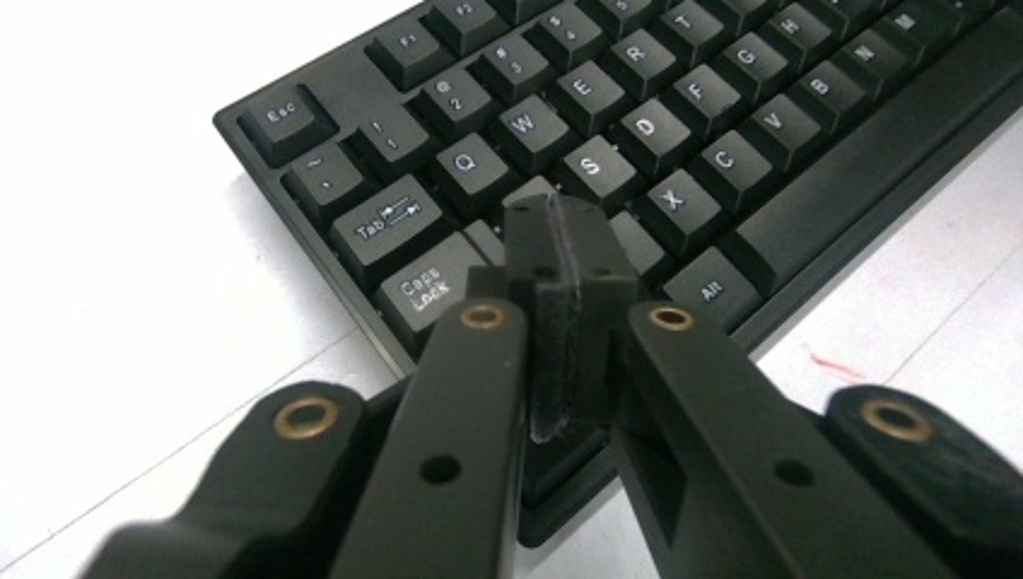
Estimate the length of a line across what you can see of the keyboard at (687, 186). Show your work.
Physical size ≈ 16.7 cm
Opposite edges: (259, 186), (927, 186)
Size in the image = 927 − 259 = 668 px
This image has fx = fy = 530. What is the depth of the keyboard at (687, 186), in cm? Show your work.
Distance from the camera = focal length × physical size / size in the image = 530 × 16.7 / 668 = 13.2 cm
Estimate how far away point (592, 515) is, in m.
0.114
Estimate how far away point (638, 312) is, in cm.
7.8
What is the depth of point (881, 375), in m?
0.128
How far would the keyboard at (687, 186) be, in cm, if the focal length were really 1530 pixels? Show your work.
Distance from the camera = focal length × physical size / size in the image = 1530 × 16.7 / 668 = 38.2 cm
